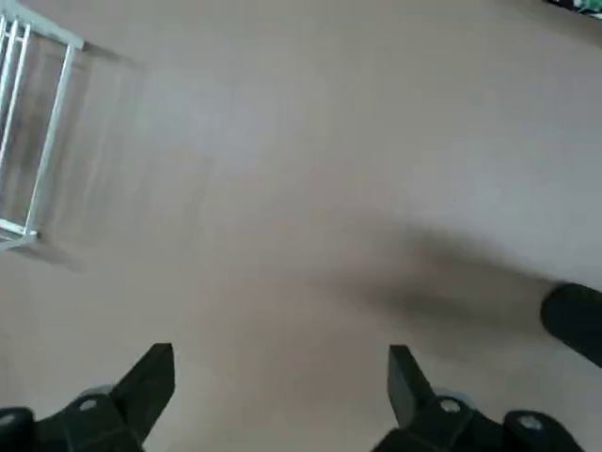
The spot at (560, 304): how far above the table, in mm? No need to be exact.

It's 39 millimetres up.

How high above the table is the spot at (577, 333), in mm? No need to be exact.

Its height is 93 millimetres.

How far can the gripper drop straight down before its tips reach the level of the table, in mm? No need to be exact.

The drop is 412 millimetres.

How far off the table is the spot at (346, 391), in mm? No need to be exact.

Its height is 0 millimetres.

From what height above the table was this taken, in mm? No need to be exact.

The camera is at 559 millimetres.

